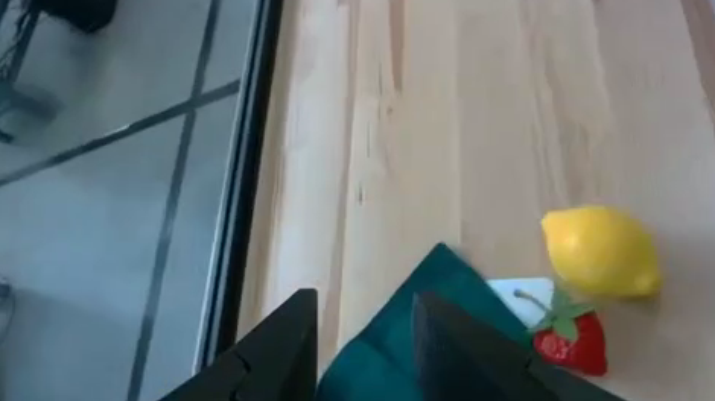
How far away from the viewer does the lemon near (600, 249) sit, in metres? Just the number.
0.238
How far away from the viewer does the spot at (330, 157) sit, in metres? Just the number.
0.400
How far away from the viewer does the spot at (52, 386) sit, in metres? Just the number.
2.001
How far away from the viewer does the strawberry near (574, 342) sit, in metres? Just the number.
0.240
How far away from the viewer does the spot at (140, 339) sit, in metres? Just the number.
1.811
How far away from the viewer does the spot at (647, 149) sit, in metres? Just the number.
0.277
